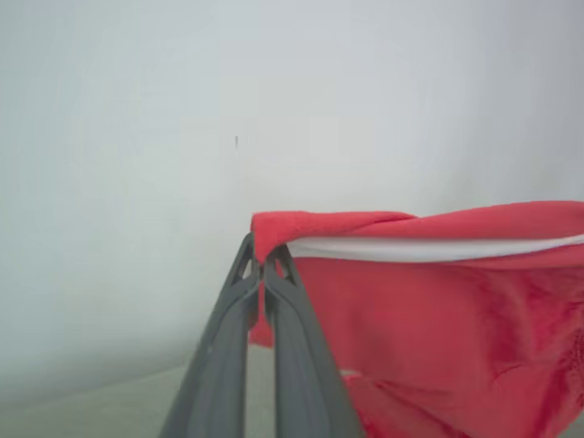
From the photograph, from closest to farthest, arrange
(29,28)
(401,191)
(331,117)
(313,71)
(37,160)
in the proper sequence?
(29,28) → (37,160) → (313,71) → (331,117) → (401,191)

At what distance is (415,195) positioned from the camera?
0.527m

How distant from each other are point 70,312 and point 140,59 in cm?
30.6

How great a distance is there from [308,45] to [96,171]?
0.273 metres

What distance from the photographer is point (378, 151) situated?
45.2cm

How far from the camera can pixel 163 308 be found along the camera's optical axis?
1.289 feet

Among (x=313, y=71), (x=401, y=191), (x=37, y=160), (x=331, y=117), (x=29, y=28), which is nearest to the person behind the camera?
(x=29, y=28)

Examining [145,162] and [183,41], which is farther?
[145,162]

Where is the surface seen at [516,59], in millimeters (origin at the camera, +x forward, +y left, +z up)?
(513, -368, 262)

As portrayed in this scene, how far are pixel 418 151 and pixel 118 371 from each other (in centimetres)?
55.5

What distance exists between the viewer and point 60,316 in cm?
33.2

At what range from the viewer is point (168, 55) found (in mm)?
277

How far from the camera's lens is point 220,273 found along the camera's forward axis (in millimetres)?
413

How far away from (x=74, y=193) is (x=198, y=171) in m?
0.132

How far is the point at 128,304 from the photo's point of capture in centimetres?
36.6

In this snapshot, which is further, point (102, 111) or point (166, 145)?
point (166, 145)

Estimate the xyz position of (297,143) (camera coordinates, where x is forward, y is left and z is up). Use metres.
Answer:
(0.385, -0.006, 0.097)

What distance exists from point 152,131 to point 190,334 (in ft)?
0.972

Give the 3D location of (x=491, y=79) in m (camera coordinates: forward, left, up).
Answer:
(0.499, -0.317, 0.223)

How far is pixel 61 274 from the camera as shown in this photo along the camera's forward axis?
1.028ft

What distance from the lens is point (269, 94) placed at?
1.125 ft

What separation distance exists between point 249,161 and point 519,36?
499 millimetres

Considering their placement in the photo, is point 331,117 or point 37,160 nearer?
point 37,160
